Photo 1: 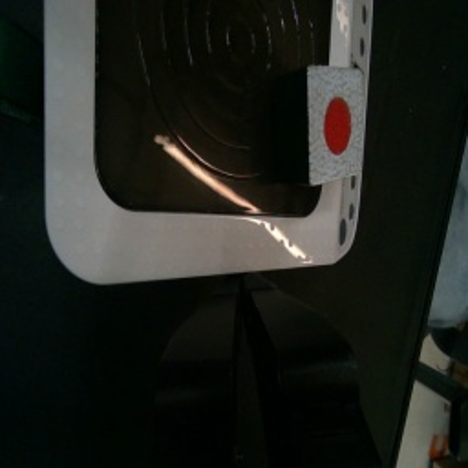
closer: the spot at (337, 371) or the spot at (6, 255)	the spot at (337, 371)
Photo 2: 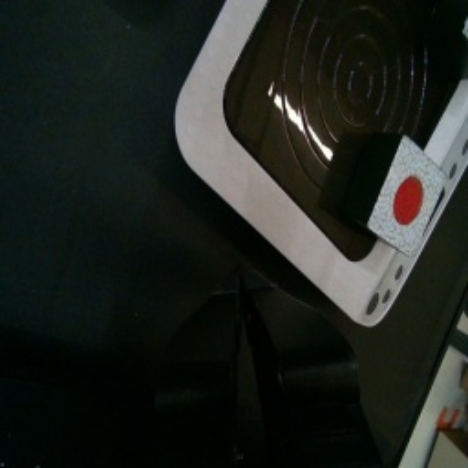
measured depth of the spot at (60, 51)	12.5 centimetres
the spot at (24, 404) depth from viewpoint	13.5 centimetres
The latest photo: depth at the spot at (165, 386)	7.0 centimetres
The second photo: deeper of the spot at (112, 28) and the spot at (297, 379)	the spot at (112, 28)
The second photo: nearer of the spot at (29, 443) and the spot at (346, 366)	the spot at (346, 366)
